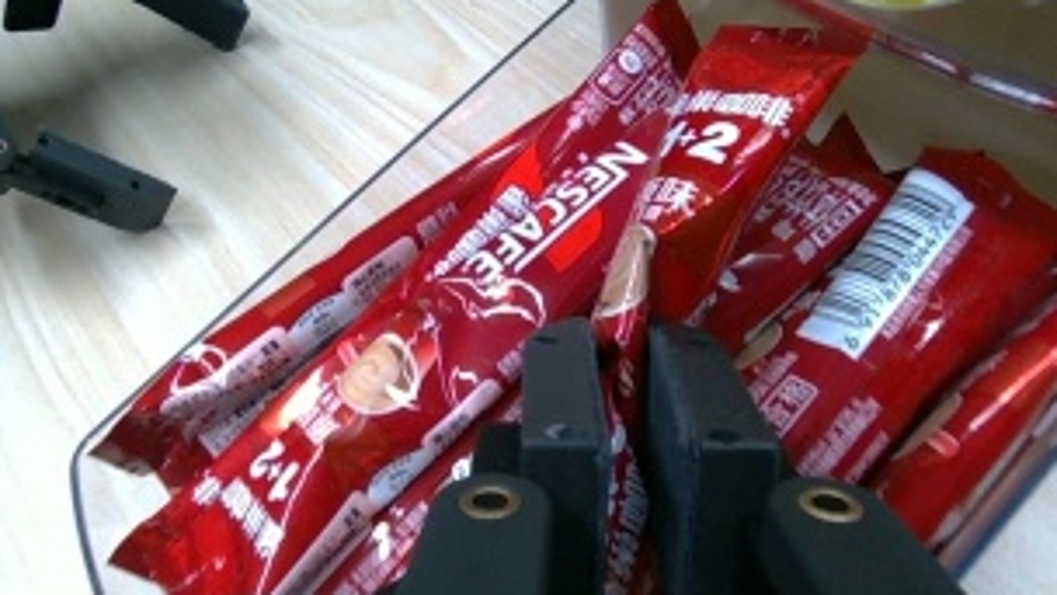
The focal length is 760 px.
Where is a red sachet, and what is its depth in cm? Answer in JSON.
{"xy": [968, 248], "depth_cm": 11.6}
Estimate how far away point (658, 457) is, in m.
0.084
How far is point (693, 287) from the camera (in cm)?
9.9
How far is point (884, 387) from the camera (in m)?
0.111
